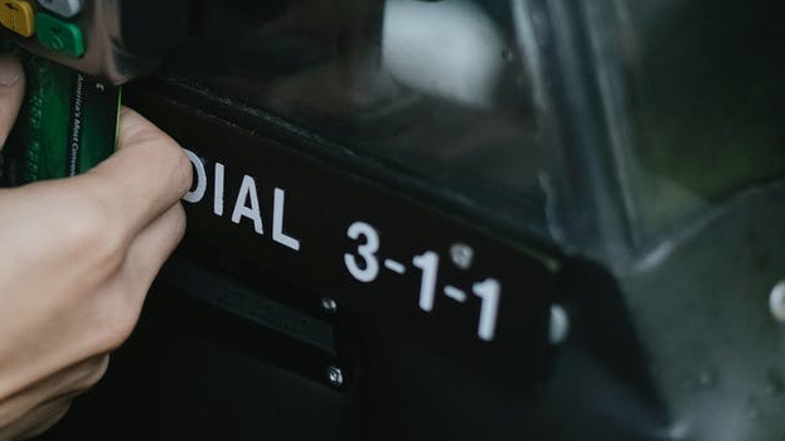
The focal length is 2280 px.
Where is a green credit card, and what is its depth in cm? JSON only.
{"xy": [58, 125], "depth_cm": 88.3}
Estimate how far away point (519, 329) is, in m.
0.796
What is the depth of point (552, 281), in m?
0.779
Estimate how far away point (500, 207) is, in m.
0.795
